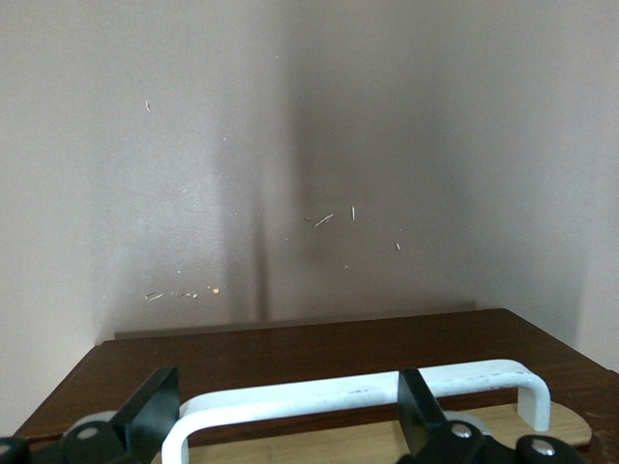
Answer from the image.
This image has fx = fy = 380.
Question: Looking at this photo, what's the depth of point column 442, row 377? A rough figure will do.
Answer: 0.16 m

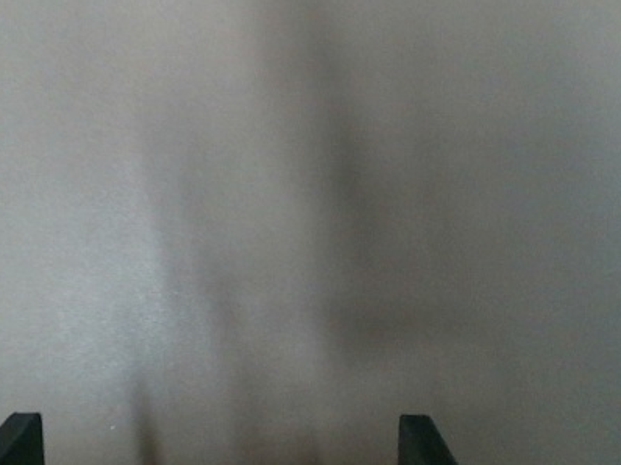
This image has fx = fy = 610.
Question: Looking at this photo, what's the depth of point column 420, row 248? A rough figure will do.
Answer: 0.28 m

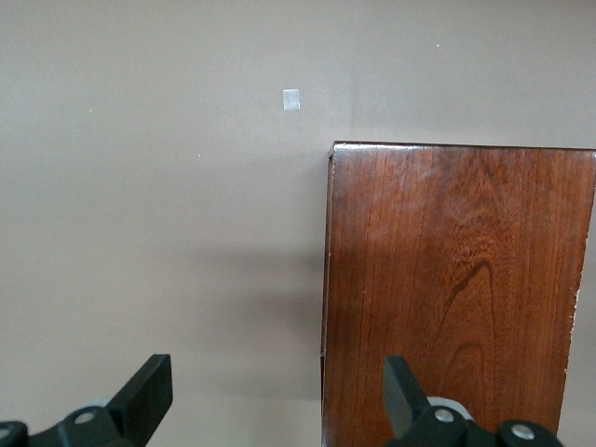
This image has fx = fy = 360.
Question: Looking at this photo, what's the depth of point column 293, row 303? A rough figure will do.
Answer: 0.59 m

